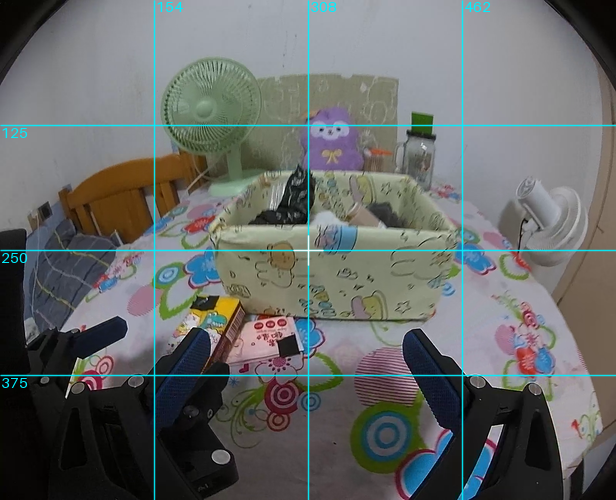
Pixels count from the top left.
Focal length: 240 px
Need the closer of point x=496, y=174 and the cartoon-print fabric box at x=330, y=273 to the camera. the cartoon-print fabric box at x=330, y=273
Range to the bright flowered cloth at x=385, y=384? roughly 16.2 cm
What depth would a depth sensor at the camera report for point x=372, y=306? roughly 19.5 cm
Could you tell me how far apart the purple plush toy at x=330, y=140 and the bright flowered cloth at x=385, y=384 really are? roughly 49.0 cm
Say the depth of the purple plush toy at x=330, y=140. roughly 48.0 cm
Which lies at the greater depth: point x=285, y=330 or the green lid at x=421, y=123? the green lid at x=421, y=123
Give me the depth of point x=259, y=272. roughly 18.4 cm
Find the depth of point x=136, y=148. roughly 59.7 cm
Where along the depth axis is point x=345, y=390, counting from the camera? roughly 16.2 cm
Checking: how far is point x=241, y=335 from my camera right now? roughly 19.7 cm
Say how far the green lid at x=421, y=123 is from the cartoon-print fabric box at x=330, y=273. roughly 45.6 cm
